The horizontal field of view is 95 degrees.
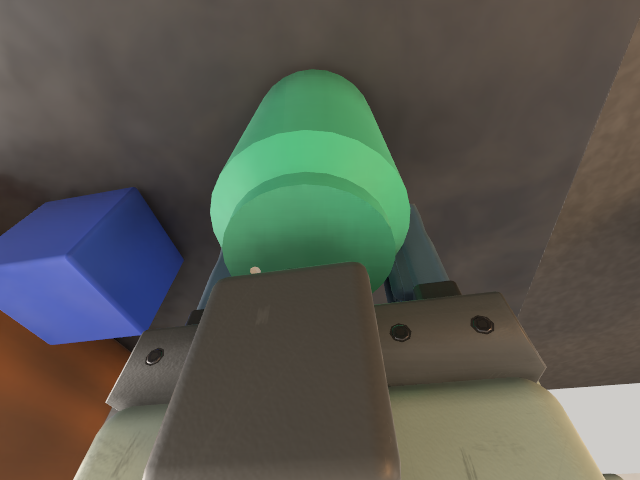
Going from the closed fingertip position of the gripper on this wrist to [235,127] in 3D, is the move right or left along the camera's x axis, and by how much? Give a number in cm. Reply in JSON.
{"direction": "left", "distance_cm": 4.4}

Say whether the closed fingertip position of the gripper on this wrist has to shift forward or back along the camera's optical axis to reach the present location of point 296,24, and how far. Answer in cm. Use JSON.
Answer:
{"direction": "back", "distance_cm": 3.7}

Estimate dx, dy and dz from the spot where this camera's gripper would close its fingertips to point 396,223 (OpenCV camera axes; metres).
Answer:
(0.019, 0.013, -0.076)

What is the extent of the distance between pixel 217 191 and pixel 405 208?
0.172ft

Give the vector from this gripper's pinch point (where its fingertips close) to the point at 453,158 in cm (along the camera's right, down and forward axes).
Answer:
(7.0, -2.6, 0.0)

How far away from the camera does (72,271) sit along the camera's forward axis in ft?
0.42

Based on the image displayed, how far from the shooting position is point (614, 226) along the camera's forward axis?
45.11 inches

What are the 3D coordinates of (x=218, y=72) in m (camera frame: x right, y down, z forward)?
(-0.046, -0.075, 0.132)

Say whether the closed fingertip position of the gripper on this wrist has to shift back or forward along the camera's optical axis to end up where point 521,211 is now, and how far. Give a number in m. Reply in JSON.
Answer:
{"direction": "forward", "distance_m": 0.022}

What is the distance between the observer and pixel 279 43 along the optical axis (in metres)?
0.12

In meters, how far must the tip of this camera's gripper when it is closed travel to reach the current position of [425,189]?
0.06

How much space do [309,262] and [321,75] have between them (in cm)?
8.6

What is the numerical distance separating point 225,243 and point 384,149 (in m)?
0.05

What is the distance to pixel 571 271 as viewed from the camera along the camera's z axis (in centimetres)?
130.5

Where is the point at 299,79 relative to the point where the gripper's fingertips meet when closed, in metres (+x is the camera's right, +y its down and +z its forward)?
(-0.010, -0.046, -0.040)

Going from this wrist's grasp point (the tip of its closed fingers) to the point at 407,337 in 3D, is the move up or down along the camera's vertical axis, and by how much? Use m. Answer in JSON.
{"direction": "down", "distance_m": 0.040}

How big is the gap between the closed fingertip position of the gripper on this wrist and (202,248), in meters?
0.09

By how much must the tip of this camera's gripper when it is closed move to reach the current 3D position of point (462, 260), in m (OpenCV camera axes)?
(0.098, 0.032, 0.048)

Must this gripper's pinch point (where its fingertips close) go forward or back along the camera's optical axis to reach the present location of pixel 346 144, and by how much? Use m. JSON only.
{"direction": "back", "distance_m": 0.086}

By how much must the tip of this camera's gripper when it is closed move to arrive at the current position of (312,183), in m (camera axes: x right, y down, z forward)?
(-0.003, 0.005, -0.092)
